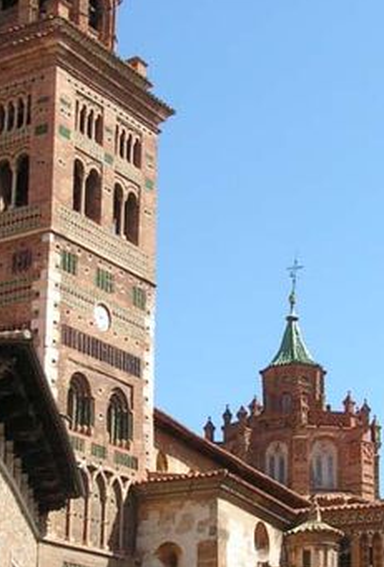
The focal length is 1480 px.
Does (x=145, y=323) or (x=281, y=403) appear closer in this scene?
(x=145, y=323)

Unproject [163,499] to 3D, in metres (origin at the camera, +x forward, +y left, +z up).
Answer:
(40.28, 0.77, -5.88)

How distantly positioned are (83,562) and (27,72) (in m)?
13.8

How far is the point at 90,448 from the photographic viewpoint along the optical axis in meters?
39.1

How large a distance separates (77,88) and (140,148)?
342 centimetres

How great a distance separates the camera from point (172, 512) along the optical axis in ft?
131

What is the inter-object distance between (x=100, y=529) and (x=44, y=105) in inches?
461

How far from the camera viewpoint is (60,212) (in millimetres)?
40091

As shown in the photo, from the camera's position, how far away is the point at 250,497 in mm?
41421

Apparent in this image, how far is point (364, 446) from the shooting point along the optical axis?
70.4 meters

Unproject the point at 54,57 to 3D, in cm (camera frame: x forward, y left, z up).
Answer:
(4131, 382, 626)

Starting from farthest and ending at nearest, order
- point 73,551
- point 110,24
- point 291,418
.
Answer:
point 291,418 > point 110,24 > point 73,551

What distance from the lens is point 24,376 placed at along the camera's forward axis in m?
24.0

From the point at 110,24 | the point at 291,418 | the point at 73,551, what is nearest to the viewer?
the point at 73,551

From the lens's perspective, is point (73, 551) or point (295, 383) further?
point (295, 383)

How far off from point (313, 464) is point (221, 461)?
927 inches

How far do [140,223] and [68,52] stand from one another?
5.47 metres

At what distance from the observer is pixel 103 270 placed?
136 feet

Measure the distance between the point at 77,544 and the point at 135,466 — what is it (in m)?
3.92

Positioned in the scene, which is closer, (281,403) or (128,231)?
(128,231)

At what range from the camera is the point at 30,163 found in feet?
134

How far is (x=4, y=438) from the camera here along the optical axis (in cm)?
2644

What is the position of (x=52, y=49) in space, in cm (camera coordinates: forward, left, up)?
(4129, 386, 648)
